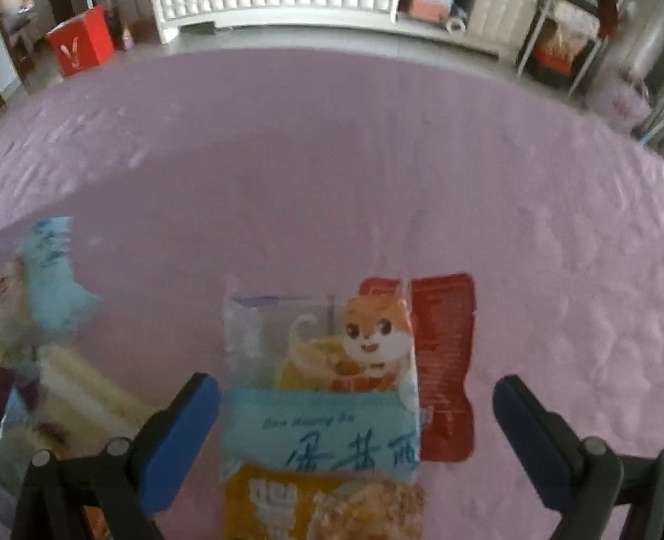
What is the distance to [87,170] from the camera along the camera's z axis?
22.3 cm

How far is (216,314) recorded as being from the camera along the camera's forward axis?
172 mm

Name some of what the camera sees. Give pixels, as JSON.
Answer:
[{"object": "red pouch", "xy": [443, 363]}, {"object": "orange-yellow packet", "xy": [323, 528]}, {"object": "orange cartoon animal", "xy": [323, 379]}]

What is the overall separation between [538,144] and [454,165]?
0.333ft

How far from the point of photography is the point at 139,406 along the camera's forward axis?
145 mm

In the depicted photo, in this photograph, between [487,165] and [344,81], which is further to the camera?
[344,81]

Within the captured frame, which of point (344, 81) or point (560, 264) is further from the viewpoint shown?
point (344, 81)

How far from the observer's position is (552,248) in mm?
189

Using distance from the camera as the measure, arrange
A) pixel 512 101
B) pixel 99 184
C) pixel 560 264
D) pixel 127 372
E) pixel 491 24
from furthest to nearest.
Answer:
1. pixel 491 24
2. pixel 512 101
3. pixel 99 184
4. pixel 560 264
5. pixel 127 372

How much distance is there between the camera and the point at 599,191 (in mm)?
213

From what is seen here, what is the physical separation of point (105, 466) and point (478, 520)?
17.1 centimetres

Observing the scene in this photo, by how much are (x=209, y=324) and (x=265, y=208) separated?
8.0 cm

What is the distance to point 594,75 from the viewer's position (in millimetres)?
886

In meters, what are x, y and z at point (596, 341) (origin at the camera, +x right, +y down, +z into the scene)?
(0.174, 0.046, 0.160)

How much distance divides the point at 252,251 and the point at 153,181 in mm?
107

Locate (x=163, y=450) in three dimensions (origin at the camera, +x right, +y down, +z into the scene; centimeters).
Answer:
(-4.4, 4.5, 6.6)

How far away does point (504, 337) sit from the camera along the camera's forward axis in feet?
0.54

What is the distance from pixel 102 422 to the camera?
5.40 inches
